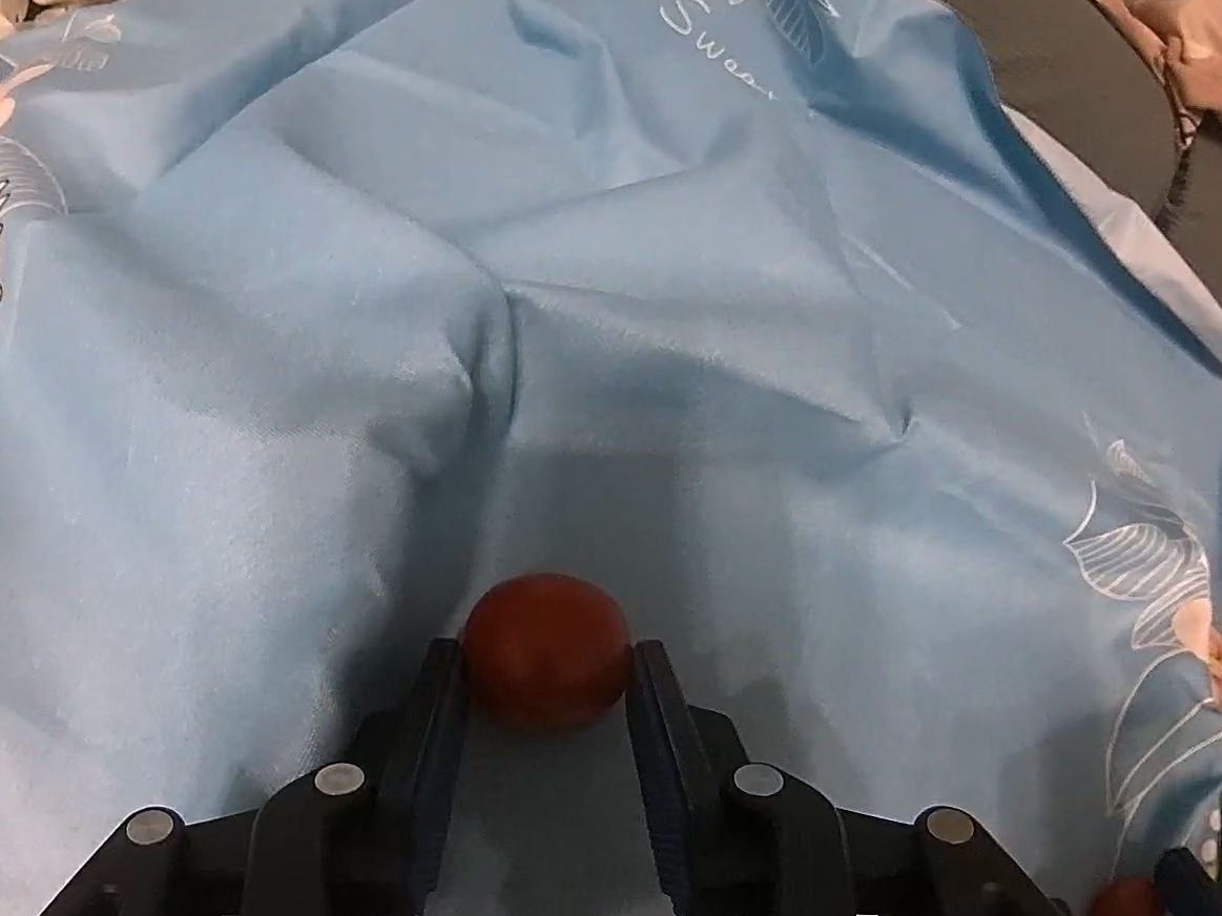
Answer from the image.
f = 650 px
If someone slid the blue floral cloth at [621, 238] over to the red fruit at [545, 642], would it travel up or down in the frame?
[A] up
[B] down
B
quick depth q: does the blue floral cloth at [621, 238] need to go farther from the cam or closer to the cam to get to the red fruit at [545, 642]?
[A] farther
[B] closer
B
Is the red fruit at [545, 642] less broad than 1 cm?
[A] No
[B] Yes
A
